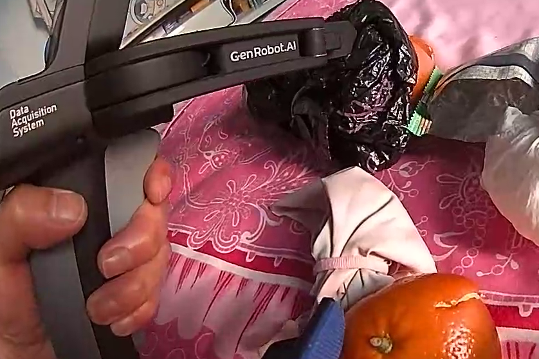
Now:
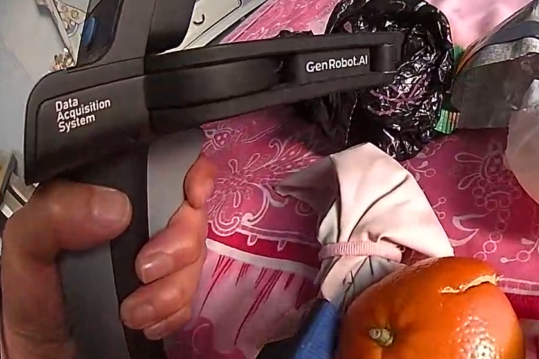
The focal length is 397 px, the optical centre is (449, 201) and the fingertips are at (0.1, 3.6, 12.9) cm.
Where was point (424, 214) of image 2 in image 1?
[409, 231]
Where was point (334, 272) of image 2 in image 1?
[328, 284]
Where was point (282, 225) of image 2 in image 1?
[278, 243]
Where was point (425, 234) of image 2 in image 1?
[410, 249]
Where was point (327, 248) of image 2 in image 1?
[320, 262]
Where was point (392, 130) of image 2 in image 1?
[366, 143]
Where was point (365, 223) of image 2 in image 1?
[355, 240]
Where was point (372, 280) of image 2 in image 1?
[364, 292]
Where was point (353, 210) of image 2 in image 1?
[344, 228]
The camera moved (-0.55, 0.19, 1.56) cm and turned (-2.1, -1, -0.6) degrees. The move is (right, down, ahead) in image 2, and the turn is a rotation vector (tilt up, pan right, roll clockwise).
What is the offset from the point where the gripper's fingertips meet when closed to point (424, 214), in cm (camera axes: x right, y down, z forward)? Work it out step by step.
In image 1: (409, 231)
Lens distortion: too large to triangulate
Depth by eye ≈ 14.4 cm
Right of the camera = (x − centre x) × depth / focal length = (424 − 449) × 14.4 / 397 = -0.9 cm
Down from the camera = (y − centre y) × depth / focal length = (214 − 201) × 14.4 / 397 = 0.5 cm
From the fingertips = (right, down, depth) − fingertips = (-0.9, 0.5, 14.4) − (0.1, 3.6, 12.9) = (-1.0, -3.1, 1.5) cm
Between the fingers? no
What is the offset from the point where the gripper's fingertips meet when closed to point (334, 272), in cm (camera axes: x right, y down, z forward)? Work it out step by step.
In image 1: (328, 284)
Lens distortion: small
Without the rotation = (328, 284) rotated by (2.1, 1, 0.6) degrees = (336, 267)
Shift in y = 267 − 272 = -5 px, too small to triangulate
Depth by eye ≈ 12.7 cm
Right of the camera ≈ -3.9 cm
Down from the camera ≈ 2.4 cm
From the fingertips = (right, down, depth) − fingertips = (-3.9, 2.4, 12.7) − (0.1, 3.6, 12.9) = (-4.0, -1.2, -0.2) cm
Between the fingers? maybe
